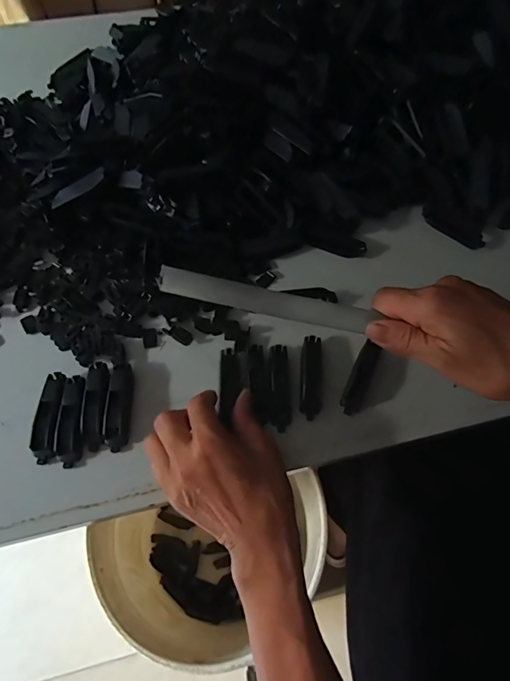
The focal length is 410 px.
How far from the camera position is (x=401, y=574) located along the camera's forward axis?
1.362ft

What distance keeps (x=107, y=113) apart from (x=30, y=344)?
0.930 ft

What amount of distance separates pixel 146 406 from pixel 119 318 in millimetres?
94

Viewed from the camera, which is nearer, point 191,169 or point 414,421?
point 414,421

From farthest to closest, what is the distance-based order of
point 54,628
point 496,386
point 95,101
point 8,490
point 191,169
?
point 54,628, point 95,101, point 191,169, point 8,490, point 496,386

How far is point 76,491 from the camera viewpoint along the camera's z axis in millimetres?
324

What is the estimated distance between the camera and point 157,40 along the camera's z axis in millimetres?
509

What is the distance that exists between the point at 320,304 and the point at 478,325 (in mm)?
97

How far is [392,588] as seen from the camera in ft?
1.344

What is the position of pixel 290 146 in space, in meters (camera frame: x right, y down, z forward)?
(0.038, -0.205, 0.430)

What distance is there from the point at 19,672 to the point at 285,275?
32.90 inches

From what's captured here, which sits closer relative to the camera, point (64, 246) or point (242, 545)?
point (242, 545)

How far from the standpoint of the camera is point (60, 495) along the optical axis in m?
0.322

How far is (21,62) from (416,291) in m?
0.789

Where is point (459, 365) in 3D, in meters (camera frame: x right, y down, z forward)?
(0.120, 0.015, 0.240)

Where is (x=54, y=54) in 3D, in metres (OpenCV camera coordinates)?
(-0.343, -0.489, 0.698)

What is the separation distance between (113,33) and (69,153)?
0.295 m

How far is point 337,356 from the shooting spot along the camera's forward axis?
37.1 cm

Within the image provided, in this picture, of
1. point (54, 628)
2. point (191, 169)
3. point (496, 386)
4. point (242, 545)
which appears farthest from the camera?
point (54, 628)

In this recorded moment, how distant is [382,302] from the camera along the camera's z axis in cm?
27.9

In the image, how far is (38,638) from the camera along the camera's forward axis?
2.428 ft

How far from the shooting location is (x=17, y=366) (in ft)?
1.232

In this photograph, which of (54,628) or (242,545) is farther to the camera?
(54,628)
